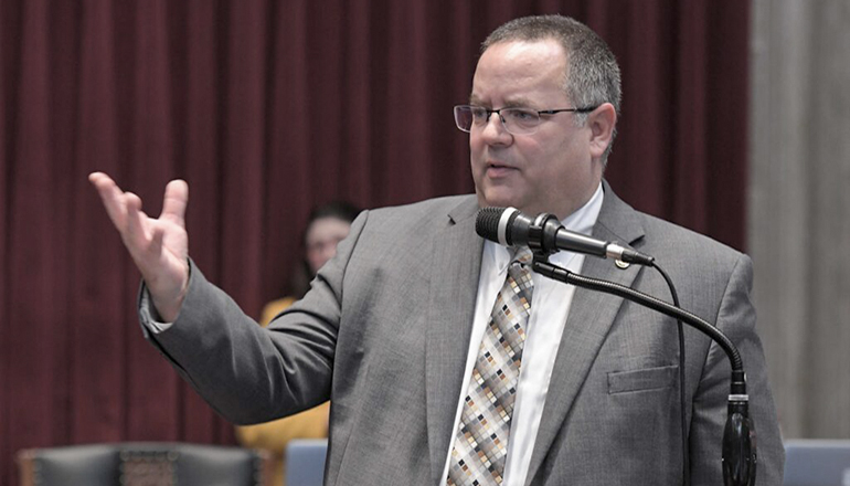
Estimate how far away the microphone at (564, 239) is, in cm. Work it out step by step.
Edge pixels: (474, 226), (652, 258)
Physical size parallel to the image plane ≈ 25.9 cm
Size in pixels = √((652 − 474)² + (258 − 226)²) = 181 px
Focal length ≈ 2460 px
Distance = focal length × physical size ÷ size in pixels = 2460 × 25.9 ÷ 181 = 352.0 cm
